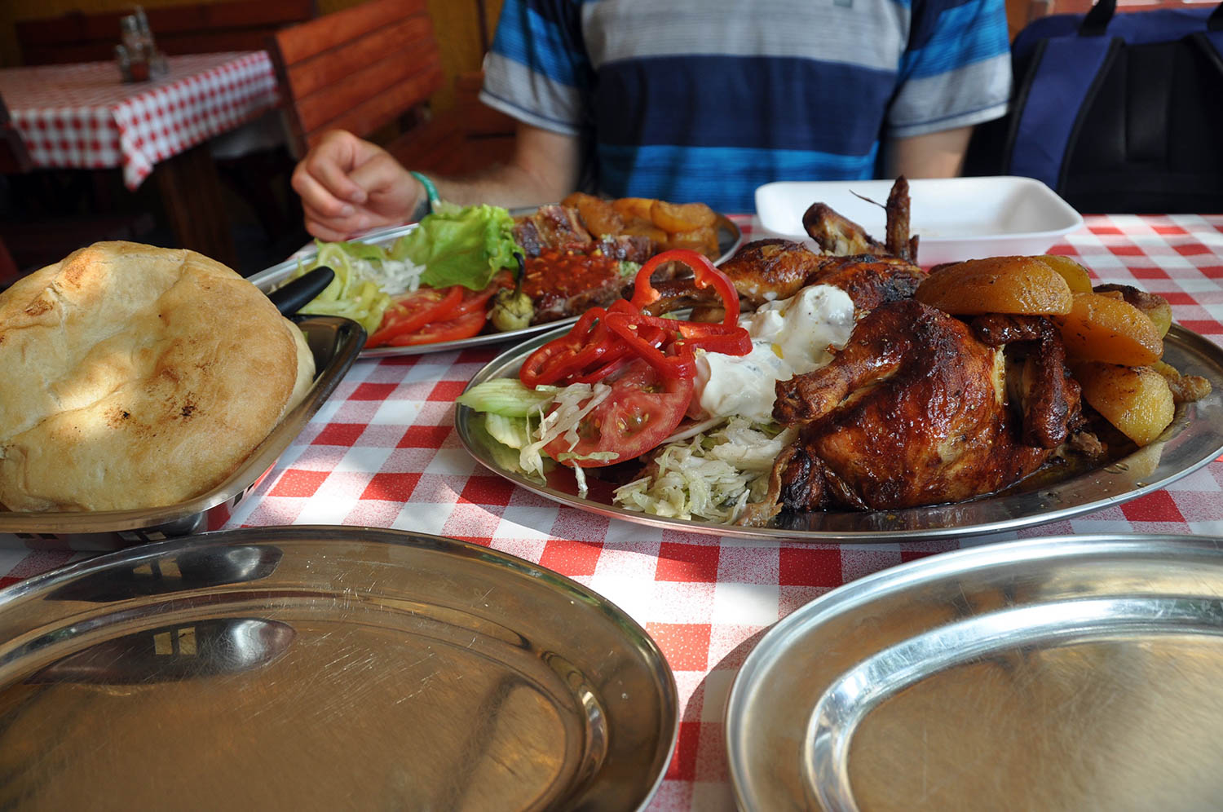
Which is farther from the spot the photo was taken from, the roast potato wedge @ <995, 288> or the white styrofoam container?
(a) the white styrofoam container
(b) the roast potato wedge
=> a
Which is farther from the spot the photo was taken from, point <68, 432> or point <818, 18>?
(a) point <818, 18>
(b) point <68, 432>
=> a
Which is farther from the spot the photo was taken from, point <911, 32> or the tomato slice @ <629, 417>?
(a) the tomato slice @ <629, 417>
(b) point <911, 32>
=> b
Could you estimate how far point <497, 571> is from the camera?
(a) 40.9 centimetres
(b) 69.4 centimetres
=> a
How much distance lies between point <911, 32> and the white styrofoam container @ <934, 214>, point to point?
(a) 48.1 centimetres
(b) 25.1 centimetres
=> b
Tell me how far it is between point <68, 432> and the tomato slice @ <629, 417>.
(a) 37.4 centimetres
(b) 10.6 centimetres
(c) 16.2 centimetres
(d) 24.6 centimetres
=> d
